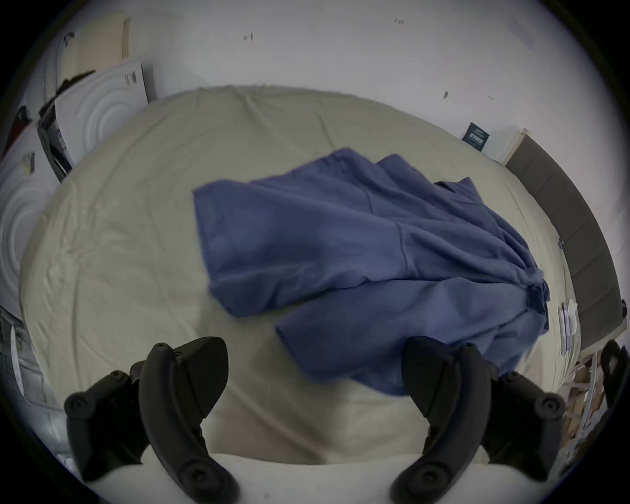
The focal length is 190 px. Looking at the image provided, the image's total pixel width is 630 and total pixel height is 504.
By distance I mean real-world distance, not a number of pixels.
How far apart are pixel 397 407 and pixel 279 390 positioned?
8.5 centimetres

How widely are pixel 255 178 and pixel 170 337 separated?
5.87 inches

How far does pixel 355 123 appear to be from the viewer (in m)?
0.273

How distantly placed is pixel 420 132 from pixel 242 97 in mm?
426

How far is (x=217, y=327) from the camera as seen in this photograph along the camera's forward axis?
0.102 m

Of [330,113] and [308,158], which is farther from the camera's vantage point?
[330,113]

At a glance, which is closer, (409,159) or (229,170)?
(229,170)

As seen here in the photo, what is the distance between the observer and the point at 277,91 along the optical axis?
1.043ft

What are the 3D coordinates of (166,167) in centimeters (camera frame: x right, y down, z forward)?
(-16.9, -9.7, 15.2)

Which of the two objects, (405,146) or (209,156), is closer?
(209,156)

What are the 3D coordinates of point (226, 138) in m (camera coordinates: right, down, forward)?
(-0.110, -0.142, 0.187)

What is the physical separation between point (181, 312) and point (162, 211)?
0.309 feet

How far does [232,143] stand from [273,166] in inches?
2.76

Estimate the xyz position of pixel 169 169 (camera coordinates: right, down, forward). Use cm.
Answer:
(-16.0, -9.1, 15.0)

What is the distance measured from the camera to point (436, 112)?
634mm

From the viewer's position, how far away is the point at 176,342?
91 mm

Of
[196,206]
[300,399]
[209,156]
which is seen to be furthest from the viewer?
[209,156]

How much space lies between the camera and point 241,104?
249 mm

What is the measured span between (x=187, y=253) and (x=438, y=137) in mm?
619

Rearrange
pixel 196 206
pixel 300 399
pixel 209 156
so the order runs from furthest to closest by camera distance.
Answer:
pixel 209 156 > pixel 196 206 > pixel 300 399

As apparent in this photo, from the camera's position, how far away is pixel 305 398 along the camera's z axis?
0.092 m

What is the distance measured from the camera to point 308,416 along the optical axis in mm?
86

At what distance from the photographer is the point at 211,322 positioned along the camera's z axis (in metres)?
0.103
